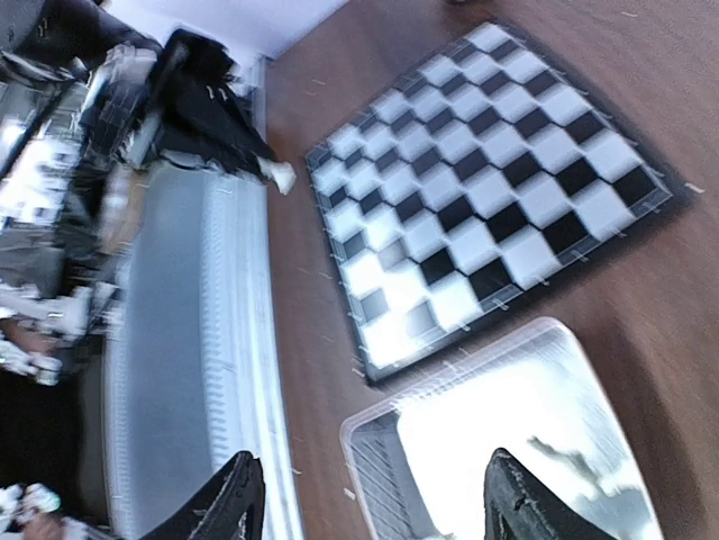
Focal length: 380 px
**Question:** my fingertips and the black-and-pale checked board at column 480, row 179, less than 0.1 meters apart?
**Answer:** No.

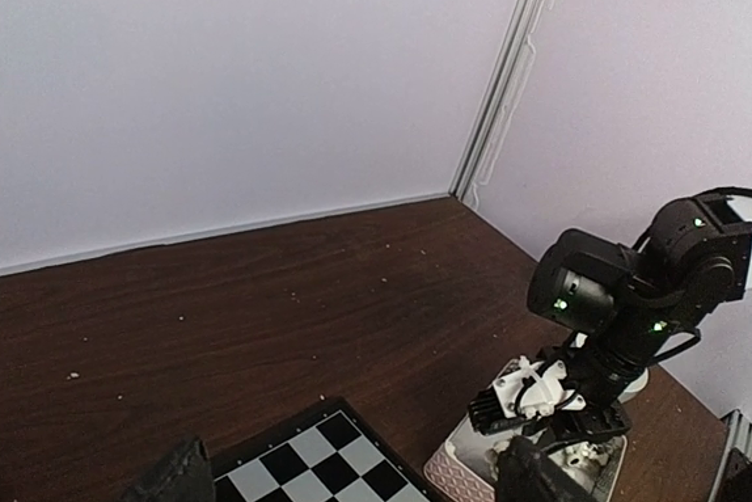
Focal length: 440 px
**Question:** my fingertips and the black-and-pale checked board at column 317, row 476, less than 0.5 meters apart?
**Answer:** Yes.

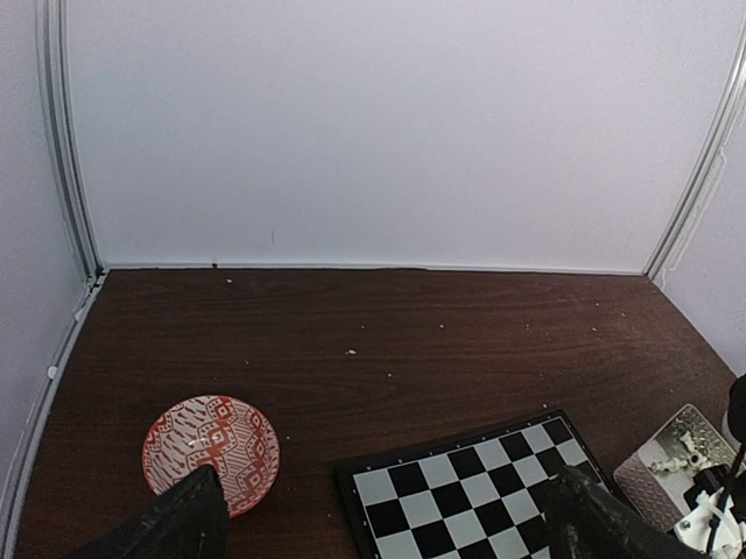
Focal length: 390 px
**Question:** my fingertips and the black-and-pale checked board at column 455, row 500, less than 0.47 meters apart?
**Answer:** Yes.

